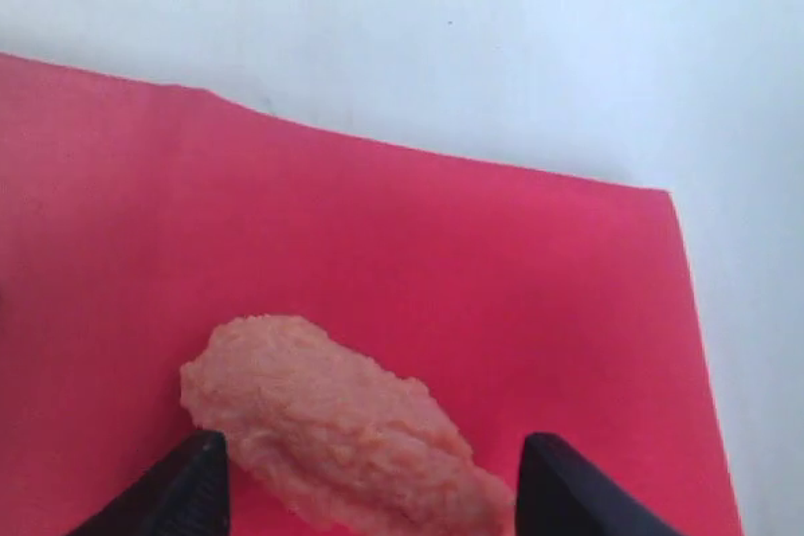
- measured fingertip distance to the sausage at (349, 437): 0.3 inches
